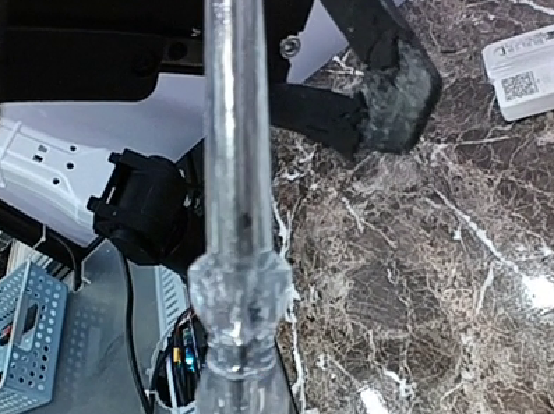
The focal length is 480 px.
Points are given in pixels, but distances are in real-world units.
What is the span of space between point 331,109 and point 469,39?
425 millimetres

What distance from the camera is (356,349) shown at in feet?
1.129

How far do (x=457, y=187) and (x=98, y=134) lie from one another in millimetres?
459

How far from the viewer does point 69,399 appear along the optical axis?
0.533 meters

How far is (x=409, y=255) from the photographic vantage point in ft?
1.177

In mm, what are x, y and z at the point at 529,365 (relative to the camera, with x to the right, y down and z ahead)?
(160, 95, 259)

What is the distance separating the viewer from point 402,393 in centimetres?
30.2

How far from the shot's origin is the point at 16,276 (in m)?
0.656

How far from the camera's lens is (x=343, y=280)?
1.264ft

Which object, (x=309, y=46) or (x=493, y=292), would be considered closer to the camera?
(x=493, y=292)

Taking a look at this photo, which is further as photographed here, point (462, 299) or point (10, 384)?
point (10, 384)

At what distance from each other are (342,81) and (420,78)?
0.480m

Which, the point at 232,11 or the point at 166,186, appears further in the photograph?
the point at 166,186

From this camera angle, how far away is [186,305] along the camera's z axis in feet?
1.591

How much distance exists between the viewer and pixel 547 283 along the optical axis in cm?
27.9

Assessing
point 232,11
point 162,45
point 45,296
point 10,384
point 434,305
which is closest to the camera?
point 232,11

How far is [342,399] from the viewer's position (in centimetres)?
32.7

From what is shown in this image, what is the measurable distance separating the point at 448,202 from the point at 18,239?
584 mm

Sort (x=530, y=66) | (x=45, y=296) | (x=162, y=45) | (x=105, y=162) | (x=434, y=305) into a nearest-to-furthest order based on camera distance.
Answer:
(x=162, y=45) < (x=434, y=305) < (x=530, y=66) < (x=105, y=162) < (x=45, y=296)

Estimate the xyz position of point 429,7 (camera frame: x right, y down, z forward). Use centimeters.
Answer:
(17.7, -23.1, 50.3)

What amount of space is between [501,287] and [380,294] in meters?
0.095

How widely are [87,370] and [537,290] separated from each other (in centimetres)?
50.9

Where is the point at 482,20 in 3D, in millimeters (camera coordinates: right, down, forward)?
(212, -194, 440)
